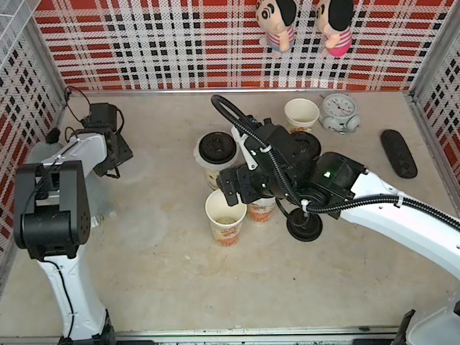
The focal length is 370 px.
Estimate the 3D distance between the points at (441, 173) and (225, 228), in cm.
68.4
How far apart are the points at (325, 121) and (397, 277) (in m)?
0.456
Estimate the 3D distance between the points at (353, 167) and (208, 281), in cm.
49.9
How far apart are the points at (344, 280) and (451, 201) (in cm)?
39.3
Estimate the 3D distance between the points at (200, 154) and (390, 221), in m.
0.491
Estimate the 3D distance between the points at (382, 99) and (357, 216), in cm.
84.6
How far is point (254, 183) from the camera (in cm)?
64.8
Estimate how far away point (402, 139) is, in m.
1.081
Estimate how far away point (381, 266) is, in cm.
87.5
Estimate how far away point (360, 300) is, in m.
0.836
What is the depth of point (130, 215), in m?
0.969
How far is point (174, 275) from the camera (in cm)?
86.0
